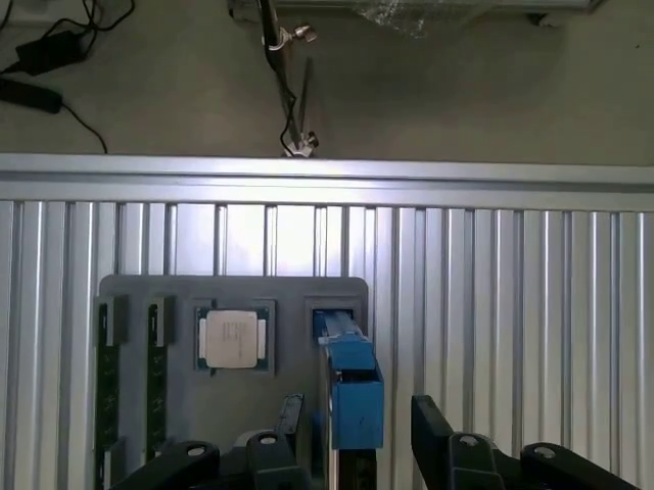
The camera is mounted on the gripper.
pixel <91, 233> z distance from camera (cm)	31.2
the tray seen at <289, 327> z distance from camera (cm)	30.5
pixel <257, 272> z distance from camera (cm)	31.4
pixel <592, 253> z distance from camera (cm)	32.4
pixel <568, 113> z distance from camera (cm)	119.7
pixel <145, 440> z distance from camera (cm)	27.0
